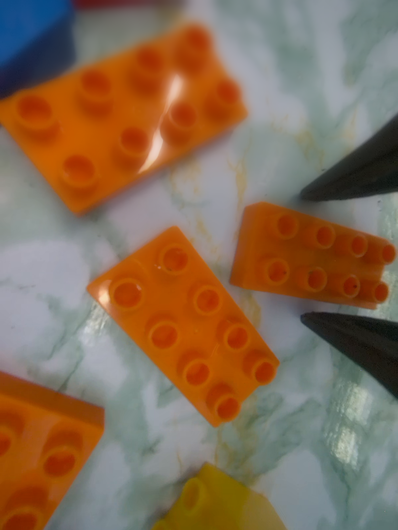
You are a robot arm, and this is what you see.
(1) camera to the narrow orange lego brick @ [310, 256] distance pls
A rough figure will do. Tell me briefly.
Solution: Somewhere near 3 in.
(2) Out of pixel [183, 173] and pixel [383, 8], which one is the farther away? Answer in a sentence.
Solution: That would be pixel [383, 8].
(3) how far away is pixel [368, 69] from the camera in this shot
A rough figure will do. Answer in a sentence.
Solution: I'd estimate 4 in.
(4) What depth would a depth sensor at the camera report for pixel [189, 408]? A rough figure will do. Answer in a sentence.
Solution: It's about 3 in away.
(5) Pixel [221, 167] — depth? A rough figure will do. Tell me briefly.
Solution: Maybe 3 in.
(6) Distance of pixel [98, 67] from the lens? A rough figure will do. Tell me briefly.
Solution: Close to 2 in.
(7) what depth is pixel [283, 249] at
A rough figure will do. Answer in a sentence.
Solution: The camera is 3 in from pixel [283, 249].
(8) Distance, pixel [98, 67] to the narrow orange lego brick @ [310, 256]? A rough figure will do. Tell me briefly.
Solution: 3 in or so.
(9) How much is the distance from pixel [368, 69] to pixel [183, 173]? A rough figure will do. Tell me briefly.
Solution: ~4 in
